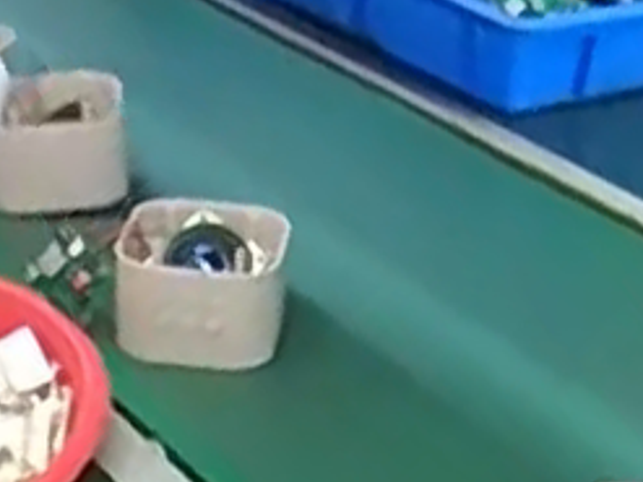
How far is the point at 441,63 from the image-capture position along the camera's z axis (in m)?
1.32

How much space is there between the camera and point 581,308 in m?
1.06

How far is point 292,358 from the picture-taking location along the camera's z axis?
88.7 centimetres

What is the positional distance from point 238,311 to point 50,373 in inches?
4.61

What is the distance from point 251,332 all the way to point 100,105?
0.25 meters

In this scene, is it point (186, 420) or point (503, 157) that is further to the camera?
point (503, 157)

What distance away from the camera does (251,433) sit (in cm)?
89.2

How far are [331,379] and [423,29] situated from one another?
1.675 ft

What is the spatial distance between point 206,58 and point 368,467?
0.58m

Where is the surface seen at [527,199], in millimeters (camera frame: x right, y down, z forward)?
(145, -29, 1130)

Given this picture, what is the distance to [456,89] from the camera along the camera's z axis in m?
1.28

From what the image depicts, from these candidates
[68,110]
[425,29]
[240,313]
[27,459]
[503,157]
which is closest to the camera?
[27,459]

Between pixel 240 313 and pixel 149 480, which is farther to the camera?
pixel 240 313

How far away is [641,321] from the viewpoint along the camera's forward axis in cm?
102.2

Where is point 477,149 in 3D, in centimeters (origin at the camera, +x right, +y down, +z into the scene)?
(11.6, -6.8, 118.8)

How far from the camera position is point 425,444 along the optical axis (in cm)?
88.8

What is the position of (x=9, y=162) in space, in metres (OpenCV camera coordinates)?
(-0.197, -0.050, 1.039)

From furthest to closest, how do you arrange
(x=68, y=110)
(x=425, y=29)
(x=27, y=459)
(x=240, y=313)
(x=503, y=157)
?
1. (x=425, y=29)
2. (x=503, y=157)
3. (x=68, y=110)
4. (x=240, y=313)
5. (x=27, y=459)

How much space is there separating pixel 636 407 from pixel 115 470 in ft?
1.24

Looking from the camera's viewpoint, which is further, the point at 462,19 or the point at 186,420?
the point at 462,19

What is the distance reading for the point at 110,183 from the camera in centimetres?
105.2

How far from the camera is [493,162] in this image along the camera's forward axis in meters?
1.18

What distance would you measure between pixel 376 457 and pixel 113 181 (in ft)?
0.93
